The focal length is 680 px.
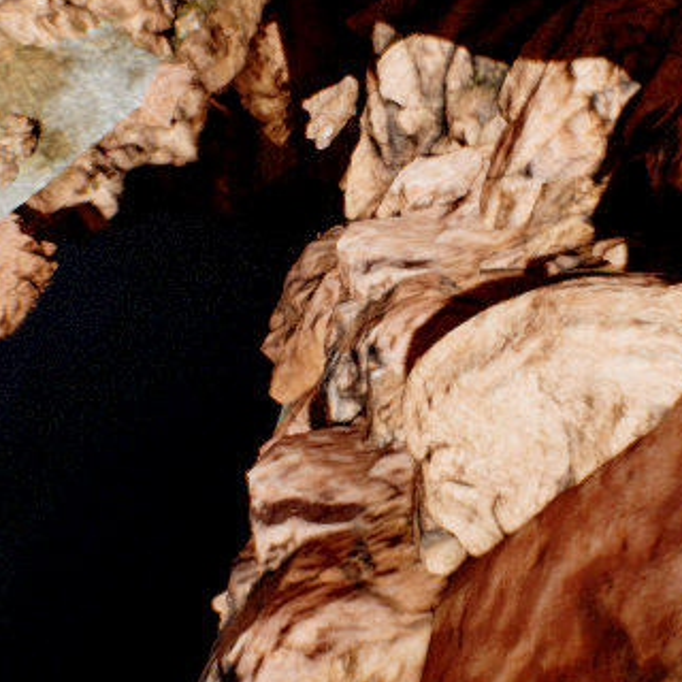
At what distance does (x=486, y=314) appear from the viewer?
5.68 metres

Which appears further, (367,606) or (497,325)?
(367,606)

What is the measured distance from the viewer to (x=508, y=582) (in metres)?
5.09

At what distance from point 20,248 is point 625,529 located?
70.2ft

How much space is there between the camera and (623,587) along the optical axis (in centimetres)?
386

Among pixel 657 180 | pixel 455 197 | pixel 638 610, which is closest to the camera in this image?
pixel 638 610

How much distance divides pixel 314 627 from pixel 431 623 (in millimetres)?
1010

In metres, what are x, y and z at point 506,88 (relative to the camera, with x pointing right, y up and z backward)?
(2.98, 4.50, -11.67)

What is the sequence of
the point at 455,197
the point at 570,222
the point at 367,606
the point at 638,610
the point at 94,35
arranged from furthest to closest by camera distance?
1. the point at 94,35
2. the point at 455,197
3. the point at 570,222
4. the point at 367,606
5. the point at 638,610

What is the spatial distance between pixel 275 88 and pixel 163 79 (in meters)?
4.68

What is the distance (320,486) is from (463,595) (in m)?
2.83

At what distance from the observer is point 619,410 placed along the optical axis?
4728 millimetres

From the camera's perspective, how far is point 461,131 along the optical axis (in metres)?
12.6

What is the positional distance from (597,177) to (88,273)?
16.1 meters

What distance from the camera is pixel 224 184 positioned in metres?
21.7

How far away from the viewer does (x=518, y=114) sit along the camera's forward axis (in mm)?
11253

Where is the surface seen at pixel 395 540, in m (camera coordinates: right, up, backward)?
(0.59, -1.98, -6.87)

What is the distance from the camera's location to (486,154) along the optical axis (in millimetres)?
12044

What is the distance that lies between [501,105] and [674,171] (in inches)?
231

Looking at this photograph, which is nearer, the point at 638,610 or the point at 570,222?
the point at 638,610

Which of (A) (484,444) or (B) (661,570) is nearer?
(B) (661,570)

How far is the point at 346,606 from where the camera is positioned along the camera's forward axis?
617cm

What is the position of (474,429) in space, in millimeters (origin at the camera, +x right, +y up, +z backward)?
(1085, -698, -5330)
